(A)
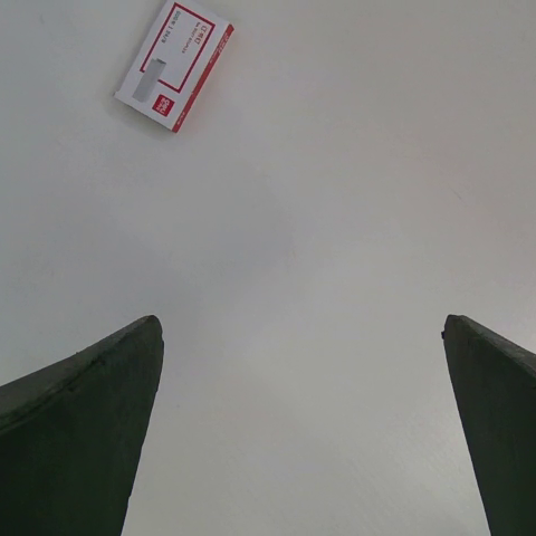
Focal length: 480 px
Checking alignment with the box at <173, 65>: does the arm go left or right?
left

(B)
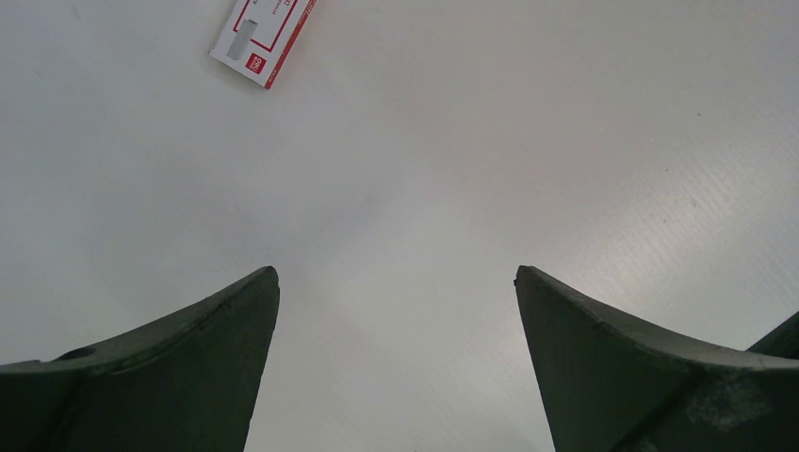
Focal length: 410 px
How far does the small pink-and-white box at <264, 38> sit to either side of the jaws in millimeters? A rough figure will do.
81 mm left

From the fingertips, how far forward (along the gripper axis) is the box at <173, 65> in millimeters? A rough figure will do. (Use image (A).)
~179 mm

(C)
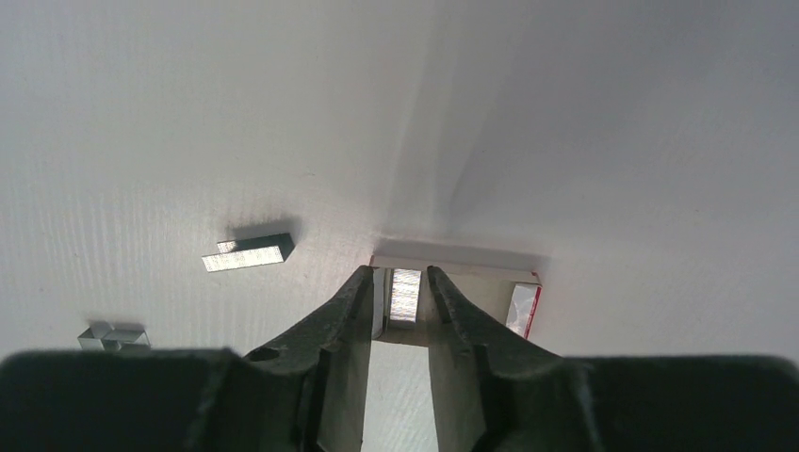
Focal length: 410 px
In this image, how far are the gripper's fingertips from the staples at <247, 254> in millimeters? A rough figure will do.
~63 mm

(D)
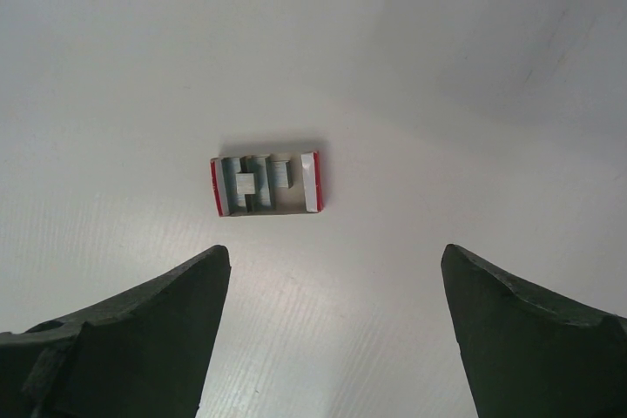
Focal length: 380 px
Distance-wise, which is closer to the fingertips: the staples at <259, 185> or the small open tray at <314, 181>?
the small open tray

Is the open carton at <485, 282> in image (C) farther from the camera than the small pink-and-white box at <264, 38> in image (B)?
no

